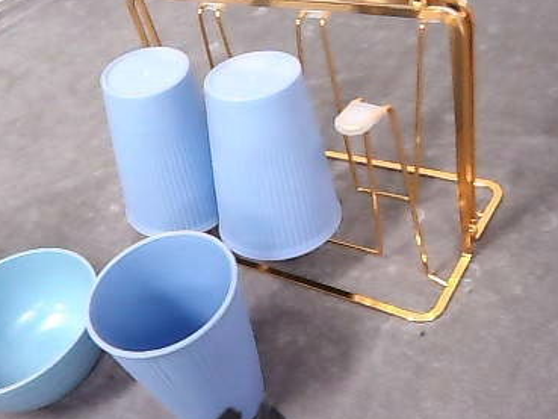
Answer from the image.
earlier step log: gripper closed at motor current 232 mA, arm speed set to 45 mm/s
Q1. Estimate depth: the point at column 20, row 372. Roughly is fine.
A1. 46 centimetres

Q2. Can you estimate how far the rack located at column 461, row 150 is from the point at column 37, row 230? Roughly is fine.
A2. 37 centimetres

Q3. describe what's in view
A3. Two blue cups hang upside down on a gold wire rack on a grey surface, with a third blue cup upright in front and a light blue bowl at the left edge.

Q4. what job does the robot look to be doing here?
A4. putting cups on a rack

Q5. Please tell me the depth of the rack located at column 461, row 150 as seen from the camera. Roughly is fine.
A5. 39 centimetres

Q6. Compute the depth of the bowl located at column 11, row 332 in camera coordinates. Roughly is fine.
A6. 48 centimetres

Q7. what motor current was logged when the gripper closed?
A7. The gripper closed at a motor current of 232 mA.

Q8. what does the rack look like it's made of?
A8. gold-coloured metal wire

